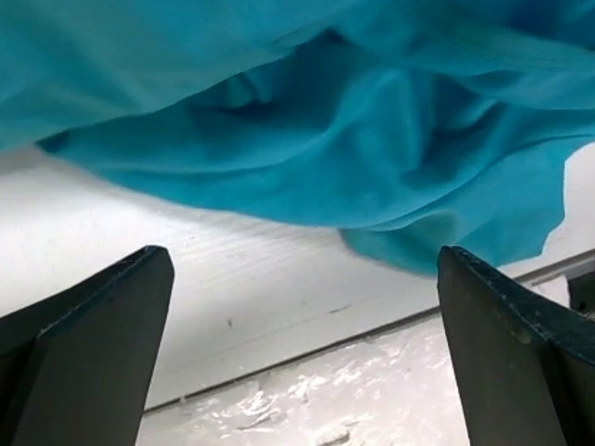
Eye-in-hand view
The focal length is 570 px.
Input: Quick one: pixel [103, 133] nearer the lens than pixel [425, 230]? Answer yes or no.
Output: yes
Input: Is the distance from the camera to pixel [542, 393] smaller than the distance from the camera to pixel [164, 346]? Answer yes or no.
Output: yes
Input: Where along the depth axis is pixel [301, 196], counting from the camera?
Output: 22.7 centimeters
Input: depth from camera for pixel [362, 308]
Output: 29.7 centimeters
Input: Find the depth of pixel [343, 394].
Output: 30.2 centimeters
